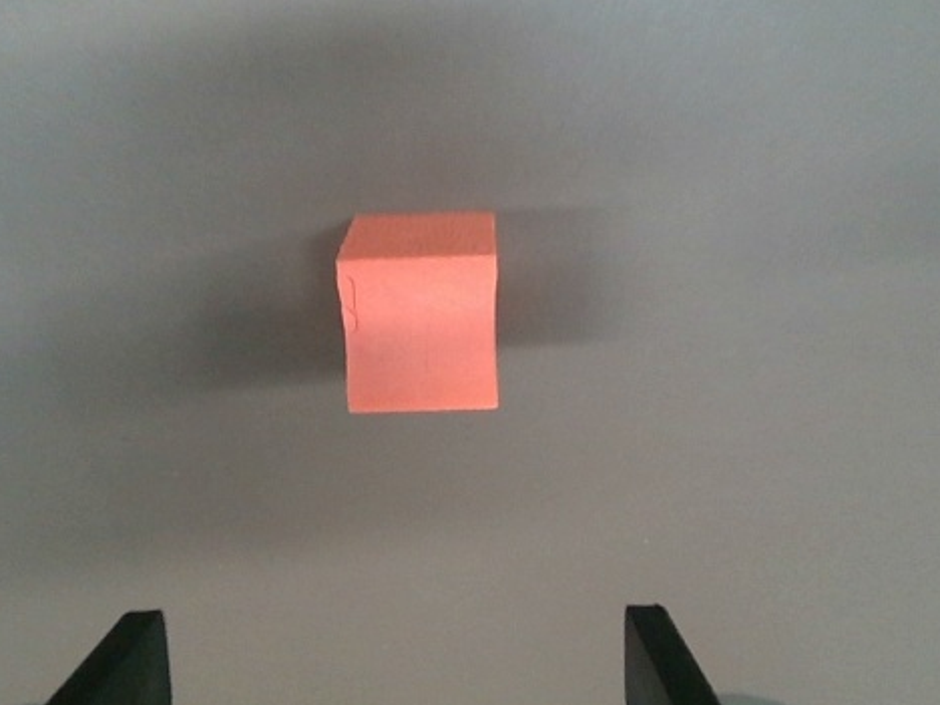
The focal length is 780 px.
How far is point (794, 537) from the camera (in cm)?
40.6
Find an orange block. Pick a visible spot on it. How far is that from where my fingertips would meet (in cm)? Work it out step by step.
Where the fingertips would meet: at (397, 619), depth ~ 16.4 cm
Orange block: at (414, 272), depth ~ 29.2 cm
Ahead = object depth - fingertip depth = 29.2 - 16.4 = 12.8 cm
Right of the fingertips ~ -0.2 cm
Down from the fingertips ~ -8.4 cm
Straight-line distance = sqrt(ahead**2 + right**2 + down**2) = sqrt(12.8**2 + (-0.2)**2 + (-8.4)**2) = 15.3 cm
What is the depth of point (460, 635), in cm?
44.0
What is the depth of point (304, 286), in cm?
35.6
